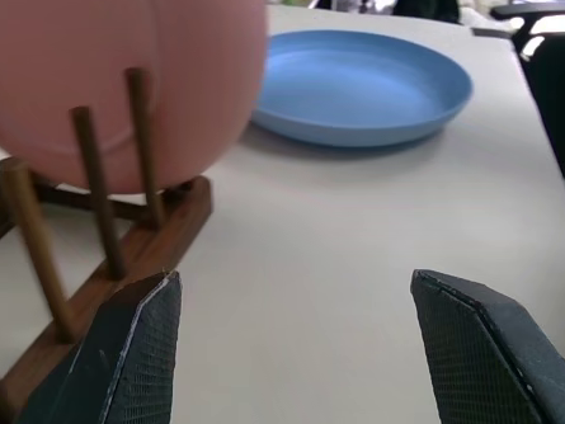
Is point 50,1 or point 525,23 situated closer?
point 50,1

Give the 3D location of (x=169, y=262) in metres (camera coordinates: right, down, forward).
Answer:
(-0.056, 0.025, 0.245)

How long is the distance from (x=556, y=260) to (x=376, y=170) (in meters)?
0.12

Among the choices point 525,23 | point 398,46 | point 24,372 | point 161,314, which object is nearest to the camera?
point 161,314

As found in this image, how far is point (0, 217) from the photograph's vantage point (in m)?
0.27

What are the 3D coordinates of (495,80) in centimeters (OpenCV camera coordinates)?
(20.1, -12.4, 49.4)

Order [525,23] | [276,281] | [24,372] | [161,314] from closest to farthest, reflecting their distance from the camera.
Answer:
[161,314] → [24,372] → [276,281] → [525,23]

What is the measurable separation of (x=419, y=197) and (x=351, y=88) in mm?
166

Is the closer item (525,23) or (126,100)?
(126,100)

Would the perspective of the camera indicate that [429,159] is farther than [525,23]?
No

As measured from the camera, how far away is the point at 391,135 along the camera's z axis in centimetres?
35.1

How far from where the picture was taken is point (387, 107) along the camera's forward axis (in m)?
0.43

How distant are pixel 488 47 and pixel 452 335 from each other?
57.4cm

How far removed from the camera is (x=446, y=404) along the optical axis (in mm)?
88

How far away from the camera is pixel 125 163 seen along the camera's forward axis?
0.822ft

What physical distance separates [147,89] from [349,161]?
17.2cm

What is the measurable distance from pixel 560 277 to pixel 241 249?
17.0cm

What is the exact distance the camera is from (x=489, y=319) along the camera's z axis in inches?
2.98

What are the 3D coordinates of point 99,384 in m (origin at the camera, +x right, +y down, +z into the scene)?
(-0.023, 0.022, 0.062)

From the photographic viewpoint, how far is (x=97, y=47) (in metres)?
0.22

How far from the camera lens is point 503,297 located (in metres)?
0.08

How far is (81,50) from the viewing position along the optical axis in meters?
0.22

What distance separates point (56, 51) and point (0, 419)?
0.514ft
